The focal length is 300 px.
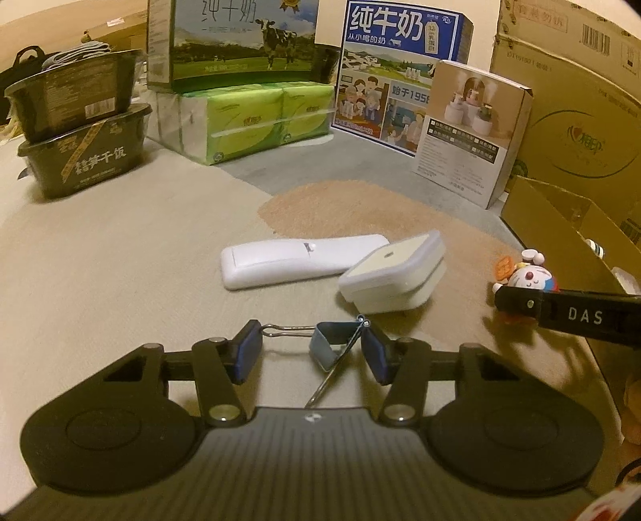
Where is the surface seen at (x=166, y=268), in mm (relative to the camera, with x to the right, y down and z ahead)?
(-115, 11, 216)

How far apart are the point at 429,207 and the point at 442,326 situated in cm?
18.4

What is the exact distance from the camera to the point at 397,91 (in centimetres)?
45.1

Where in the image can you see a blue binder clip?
(334,348)

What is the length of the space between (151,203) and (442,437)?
1.063 feet

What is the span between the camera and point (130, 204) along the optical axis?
0.928 feet

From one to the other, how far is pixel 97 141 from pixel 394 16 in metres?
0.497

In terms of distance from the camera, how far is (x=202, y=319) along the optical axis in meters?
0.184

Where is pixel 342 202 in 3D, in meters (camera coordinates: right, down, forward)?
(0.033, -0.056, 0.322)

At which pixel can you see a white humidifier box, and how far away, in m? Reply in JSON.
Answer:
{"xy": [469, 132], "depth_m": 0.338}

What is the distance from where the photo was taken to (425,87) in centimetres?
41.5

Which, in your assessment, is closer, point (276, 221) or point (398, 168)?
point (276, 221)

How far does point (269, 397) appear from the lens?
148mm

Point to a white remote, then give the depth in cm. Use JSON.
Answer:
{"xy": [296, 260], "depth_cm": 21.7}

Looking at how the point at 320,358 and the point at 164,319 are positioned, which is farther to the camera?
the point at 164,319

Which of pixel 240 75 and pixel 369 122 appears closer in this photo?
pixel 240 75

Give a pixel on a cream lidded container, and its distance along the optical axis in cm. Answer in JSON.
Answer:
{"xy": [394, 276], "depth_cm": 16.3}

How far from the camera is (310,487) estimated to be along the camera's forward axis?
40 mm

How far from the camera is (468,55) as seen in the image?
15.42 inches

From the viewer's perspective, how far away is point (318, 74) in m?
0.537

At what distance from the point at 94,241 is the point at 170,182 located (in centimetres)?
12.8
